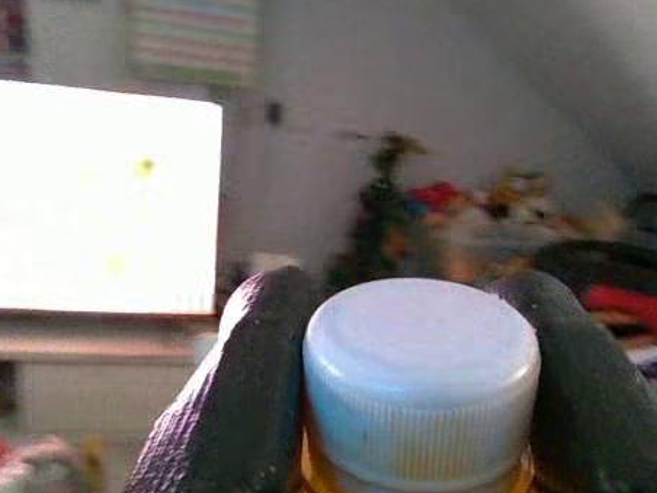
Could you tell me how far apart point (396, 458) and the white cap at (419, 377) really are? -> 0.9 centimeters
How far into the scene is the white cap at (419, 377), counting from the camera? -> 6.3 centimeters
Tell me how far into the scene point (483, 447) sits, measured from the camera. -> 6.3 centimeters
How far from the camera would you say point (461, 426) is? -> 6.2 centimeters
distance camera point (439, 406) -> 6.1 centimeters
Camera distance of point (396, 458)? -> 6.3 centimeters
